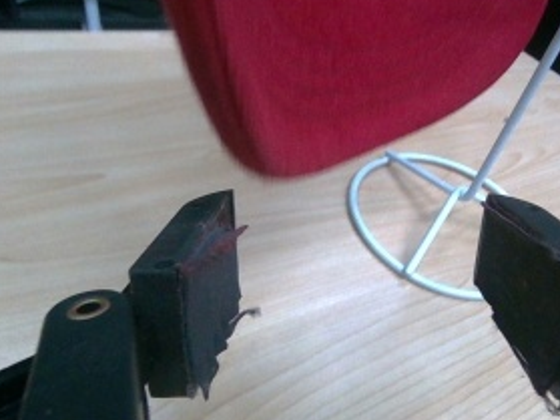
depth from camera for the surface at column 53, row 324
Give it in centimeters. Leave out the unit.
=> 6.7
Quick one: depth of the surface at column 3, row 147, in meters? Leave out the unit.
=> 0.280
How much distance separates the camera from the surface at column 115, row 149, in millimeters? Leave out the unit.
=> 296
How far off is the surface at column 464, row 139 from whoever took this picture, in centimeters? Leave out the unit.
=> 38.6
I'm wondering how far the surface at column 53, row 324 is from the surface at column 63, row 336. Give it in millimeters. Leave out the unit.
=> 4
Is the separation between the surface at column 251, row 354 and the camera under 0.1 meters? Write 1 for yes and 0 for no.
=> 0
